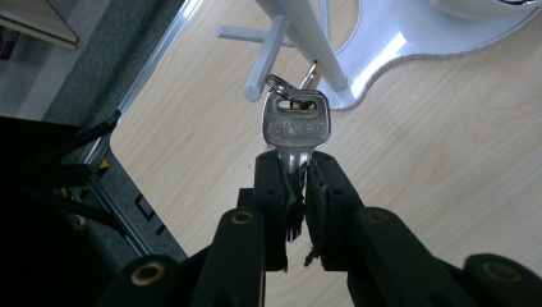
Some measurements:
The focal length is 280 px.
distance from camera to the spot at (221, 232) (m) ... 0.066
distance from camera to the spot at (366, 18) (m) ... 0.285
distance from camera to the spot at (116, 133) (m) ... 0.427
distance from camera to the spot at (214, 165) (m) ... 0.367
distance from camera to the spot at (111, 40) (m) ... 1.148
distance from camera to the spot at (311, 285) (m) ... 0.320
